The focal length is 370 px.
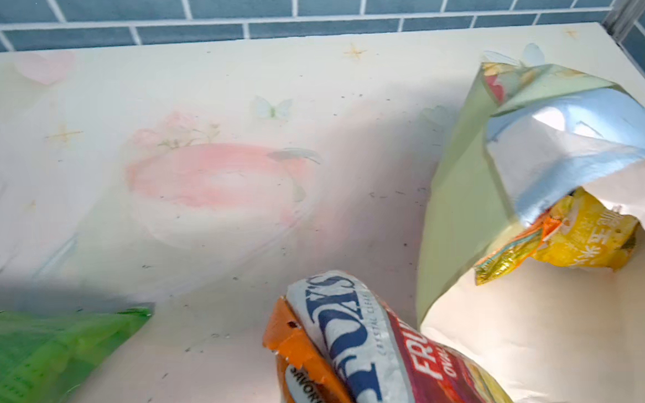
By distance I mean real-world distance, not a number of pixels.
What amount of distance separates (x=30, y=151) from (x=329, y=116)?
0.273 metres

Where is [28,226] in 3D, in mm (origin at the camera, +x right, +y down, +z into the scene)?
(-234, 22, 352)

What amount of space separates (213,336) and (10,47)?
0.385 meters

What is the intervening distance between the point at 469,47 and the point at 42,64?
19.56 inches

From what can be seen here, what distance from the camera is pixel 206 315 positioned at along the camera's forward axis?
31.7cm

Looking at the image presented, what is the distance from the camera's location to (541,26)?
1.875 feet

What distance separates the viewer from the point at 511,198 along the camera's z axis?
0.521 feet

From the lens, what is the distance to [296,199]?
0.382m

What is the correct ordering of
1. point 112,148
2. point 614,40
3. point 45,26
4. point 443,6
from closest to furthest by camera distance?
point 112,148 → point 45,26 → point 443,6 → point 614,40

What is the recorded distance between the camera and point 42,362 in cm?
23.0

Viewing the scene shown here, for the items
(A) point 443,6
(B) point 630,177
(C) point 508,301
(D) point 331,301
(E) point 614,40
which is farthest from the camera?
(E) point 614,40

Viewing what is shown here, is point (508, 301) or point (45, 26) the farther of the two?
point (45, 26)

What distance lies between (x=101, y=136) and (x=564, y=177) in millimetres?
405

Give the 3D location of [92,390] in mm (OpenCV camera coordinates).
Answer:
(-159, 126, 283)

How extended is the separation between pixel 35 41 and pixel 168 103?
0.539 feet

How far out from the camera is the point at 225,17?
0.495 metres

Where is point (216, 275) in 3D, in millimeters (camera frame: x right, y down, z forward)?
(-88, 61, 336)

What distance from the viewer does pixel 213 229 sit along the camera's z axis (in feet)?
1.178

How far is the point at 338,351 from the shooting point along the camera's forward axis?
94 mm

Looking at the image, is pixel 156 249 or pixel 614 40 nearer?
pixel 156 249

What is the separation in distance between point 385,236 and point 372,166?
0.082 meters

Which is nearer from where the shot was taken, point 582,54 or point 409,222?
point 409,222

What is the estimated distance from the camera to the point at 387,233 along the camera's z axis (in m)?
0.365
